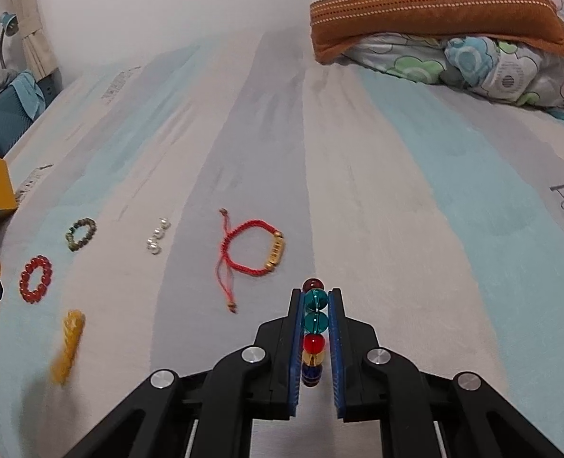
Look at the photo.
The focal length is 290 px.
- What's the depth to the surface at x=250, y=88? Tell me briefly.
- Looks like 0.625 meters.
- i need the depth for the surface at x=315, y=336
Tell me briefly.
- 0.111 meters or so.
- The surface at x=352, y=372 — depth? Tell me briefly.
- Depth: 0.070 meters.
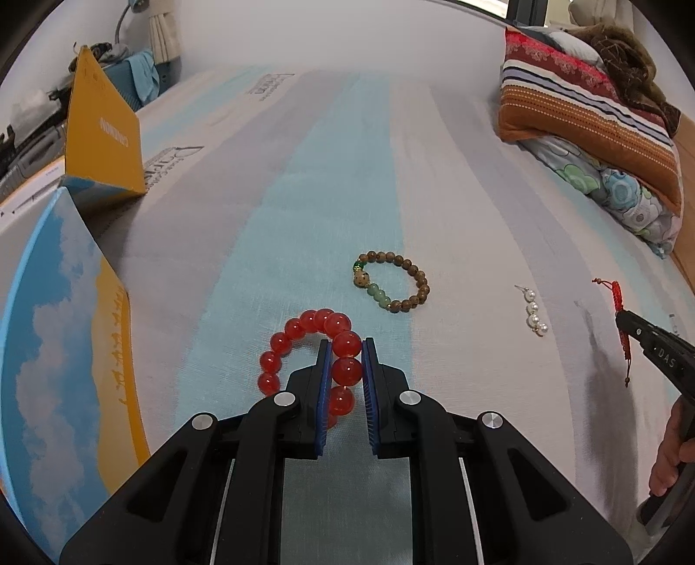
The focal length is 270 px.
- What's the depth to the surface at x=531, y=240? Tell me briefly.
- Looks like 0.283 meters.
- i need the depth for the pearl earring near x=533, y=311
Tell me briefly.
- 0.206 meters or so.
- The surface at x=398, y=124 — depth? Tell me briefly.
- Depth: 0.497 meters.
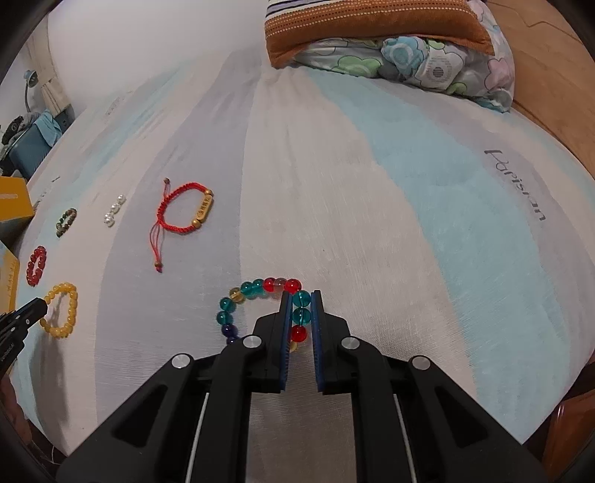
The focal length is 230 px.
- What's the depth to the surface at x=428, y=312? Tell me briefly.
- Looks like 0.135 meters.
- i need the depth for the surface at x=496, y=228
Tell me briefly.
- 0.166 meters or so.
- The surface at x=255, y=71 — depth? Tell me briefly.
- Depth: 0.563 meters.
